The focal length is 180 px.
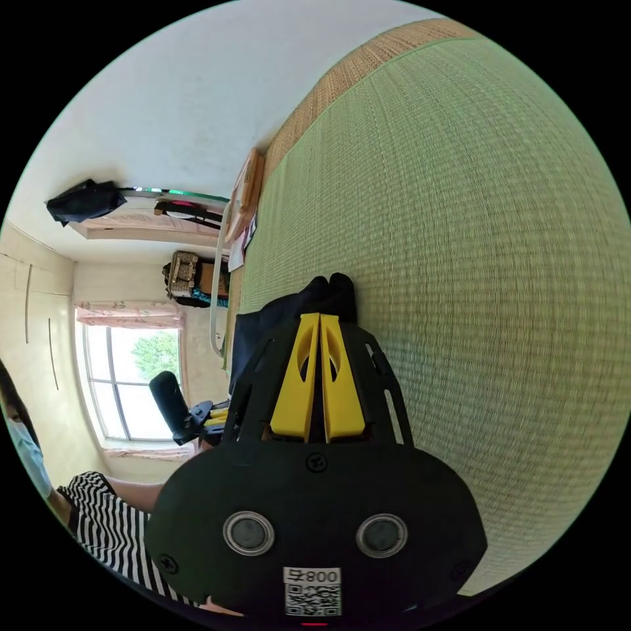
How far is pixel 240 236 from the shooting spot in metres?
0.903

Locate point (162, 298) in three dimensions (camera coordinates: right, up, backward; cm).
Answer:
(-297.0, 43.0, -276.8)

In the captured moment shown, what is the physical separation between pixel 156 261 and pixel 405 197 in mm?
3963

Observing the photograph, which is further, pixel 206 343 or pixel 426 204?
pixel 206 343

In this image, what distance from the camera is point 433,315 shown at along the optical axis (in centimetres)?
16.1

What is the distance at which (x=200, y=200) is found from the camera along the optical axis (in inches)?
43.85

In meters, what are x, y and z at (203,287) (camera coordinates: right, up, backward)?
(-1.821, 0.524, -2.574)

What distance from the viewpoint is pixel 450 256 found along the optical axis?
0.144m

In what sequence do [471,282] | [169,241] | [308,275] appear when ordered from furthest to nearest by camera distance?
[169,241] → [308,275] → [471,282]

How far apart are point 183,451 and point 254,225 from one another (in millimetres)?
4876

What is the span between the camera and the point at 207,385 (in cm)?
336.6

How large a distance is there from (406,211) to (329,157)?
10.24 inches

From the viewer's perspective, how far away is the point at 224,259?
2.627m

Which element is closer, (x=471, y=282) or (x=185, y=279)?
(x=471, y=282)

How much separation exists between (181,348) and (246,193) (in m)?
3.544

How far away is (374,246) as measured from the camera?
22.1 cm

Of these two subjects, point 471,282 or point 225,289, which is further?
point 225,289

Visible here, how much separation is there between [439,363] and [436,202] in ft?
0.549

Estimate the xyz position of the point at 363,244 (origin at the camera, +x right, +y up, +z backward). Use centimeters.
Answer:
(6.3, 10.4, -23.8)

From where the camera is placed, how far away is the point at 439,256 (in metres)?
0.153

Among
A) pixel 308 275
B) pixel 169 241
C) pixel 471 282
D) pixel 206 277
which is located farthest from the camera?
pixel 206 277

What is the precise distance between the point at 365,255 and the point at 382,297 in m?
0.065

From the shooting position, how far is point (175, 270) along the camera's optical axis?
85.78 inches
